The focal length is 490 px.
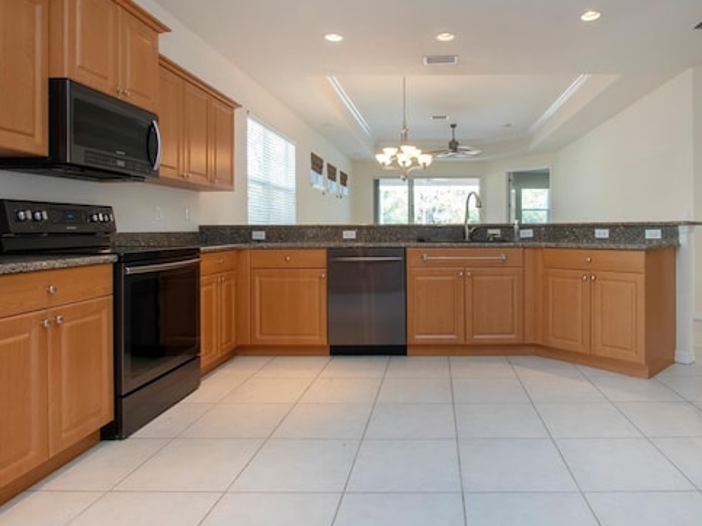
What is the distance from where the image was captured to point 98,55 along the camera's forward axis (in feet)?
7.91

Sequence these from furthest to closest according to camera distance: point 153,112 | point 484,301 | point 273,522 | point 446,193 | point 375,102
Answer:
1. point 446,193
2. point 375,102
3. point 484,301
4. point 153,112
5. point 273,522

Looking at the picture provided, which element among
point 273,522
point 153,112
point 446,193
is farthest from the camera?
point 446,193

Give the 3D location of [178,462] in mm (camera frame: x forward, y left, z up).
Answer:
(2200, 757, -876)

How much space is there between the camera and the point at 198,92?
141 inches

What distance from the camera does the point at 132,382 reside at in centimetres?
250

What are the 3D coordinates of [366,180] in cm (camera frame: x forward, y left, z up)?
(1135, -39, 193)

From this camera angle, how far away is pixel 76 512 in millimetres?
1837

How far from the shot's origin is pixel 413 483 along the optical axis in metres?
1.96

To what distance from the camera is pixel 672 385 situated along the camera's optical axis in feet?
10.2

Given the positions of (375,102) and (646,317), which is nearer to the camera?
(646,317)

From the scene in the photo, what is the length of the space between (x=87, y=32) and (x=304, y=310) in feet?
7.88

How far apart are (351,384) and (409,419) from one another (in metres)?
0.73

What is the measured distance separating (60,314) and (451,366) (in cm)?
259

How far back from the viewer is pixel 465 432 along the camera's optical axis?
2435mm

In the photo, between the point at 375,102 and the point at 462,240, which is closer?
the point at 462,240

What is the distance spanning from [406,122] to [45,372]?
7.72 metres

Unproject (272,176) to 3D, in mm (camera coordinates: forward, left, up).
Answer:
(5962, 954, 1061)

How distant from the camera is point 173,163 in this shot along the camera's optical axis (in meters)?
3.25

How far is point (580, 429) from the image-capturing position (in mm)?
2438

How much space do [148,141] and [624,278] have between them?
3162mm

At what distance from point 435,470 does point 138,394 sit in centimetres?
153

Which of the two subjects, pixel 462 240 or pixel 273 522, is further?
pixel 462 240
